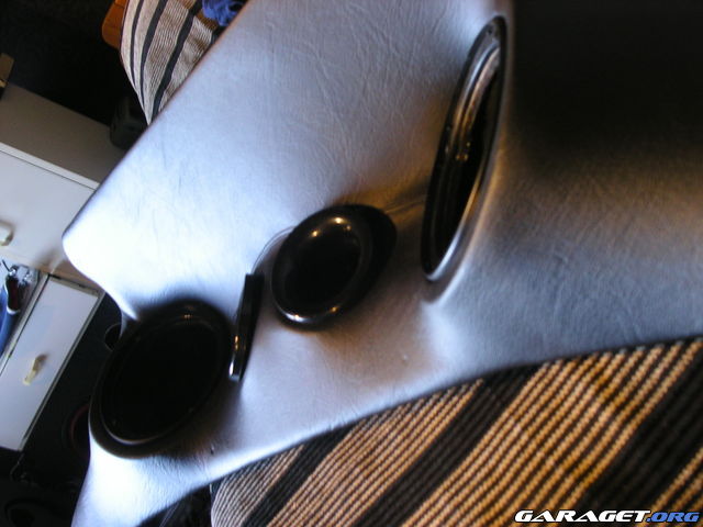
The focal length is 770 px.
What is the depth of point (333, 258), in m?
0.530
